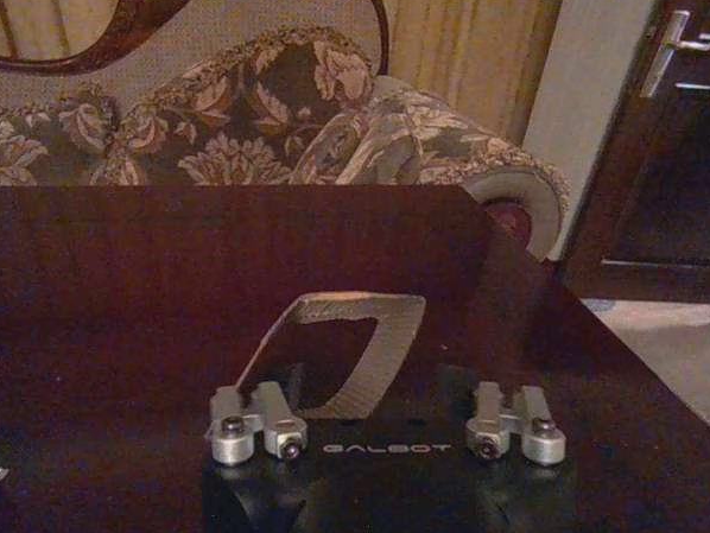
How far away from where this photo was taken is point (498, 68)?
2223 millimetres

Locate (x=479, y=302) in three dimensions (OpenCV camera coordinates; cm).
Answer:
(9.0, 2.6, 33.8)

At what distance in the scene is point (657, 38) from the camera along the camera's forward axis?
1375mm

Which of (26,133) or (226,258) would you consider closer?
(226,258)

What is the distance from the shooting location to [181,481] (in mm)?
197

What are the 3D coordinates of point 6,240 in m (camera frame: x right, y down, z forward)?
(-0.258, -0.019, 0.337)

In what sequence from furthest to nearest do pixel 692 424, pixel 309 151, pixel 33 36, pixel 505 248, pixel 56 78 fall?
pixel 33 36 → pixel 56 78 → pixel 309 151 → pixel 505 248 → pixel 692 424

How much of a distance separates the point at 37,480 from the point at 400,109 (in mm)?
1185

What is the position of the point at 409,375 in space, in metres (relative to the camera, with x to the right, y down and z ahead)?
(0.031, 0.063, 0.267)

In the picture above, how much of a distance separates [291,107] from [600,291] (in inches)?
53.67

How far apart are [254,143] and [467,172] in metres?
0.648

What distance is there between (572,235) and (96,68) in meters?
1.688

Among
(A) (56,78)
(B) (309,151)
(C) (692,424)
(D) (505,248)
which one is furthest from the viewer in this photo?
(A) (56,78)

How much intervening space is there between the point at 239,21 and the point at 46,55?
3.128 feet

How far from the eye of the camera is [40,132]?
1.190m

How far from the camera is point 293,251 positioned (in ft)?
1.209

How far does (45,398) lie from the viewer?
0.737 ft

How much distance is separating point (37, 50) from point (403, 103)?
146.7 cm

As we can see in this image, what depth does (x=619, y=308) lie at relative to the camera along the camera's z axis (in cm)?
179.6

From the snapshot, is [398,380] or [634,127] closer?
[398,380]

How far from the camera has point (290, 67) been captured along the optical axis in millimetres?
1239

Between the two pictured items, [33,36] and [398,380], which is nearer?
[398,380]

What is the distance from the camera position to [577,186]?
5.610ft
